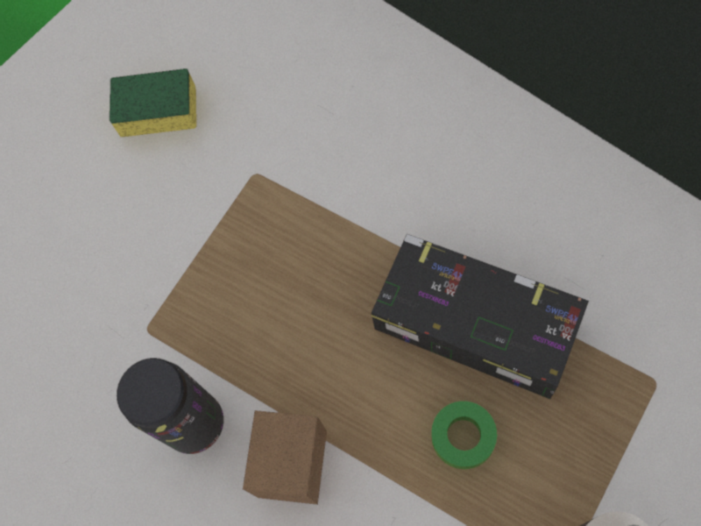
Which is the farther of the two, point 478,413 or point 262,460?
point 478,413

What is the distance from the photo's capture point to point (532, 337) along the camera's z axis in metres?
0.795

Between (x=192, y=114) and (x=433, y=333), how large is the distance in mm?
380

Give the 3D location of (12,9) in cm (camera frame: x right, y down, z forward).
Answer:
(-84.8, -63.7, 214.5)

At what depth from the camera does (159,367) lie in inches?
28.55

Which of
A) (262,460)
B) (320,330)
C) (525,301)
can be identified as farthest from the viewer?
(320,330)

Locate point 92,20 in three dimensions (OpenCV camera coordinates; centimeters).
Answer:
(-31.6, -29.7, 104.7)

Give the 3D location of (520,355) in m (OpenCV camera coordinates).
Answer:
(0.157, 0.085, 0.790)

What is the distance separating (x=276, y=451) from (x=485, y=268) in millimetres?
262

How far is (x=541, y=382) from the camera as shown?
78.9 cm

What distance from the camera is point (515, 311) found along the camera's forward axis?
805 mm

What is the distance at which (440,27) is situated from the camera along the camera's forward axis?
57.06 inches

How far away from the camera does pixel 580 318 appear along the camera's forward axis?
2.615 ft

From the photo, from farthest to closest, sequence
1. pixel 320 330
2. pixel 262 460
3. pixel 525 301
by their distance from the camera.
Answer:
pixel 320 330 > pixel 525 301 > pixel 262 460

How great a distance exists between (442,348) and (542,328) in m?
0.098

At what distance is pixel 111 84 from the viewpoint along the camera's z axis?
966 millimetres

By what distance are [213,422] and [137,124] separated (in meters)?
0.358

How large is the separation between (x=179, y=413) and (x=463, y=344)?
0.267 meters

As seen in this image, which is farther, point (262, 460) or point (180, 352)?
point (180, 352)

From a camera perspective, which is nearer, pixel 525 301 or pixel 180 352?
pixel 525 301

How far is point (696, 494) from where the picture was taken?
787 millimetres

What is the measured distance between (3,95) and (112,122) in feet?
0.556

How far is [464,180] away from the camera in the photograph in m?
0.924
